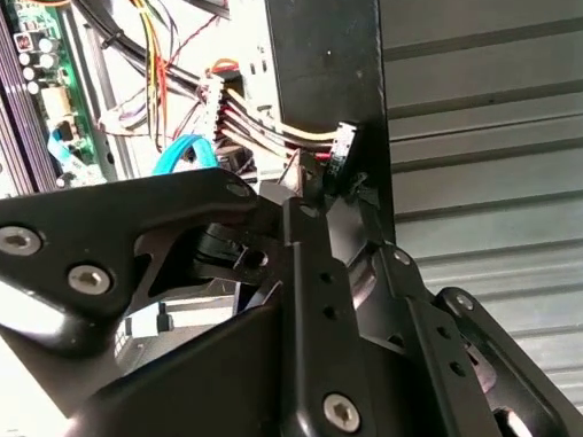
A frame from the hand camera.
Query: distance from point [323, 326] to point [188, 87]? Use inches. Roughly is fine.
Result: I'd say 8 inches.
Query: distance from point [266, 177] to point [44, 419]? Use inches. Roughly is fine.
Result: I'd say 5 inches.
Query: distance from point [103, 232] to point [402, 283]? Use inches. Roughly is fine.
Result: I'd say 3 inches.
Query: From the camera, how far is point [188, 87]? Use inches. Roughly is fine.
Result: Its depth is about 10 inches.
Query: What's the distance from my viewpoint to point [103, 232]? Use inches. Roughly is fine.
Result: Depth: 3 inches.
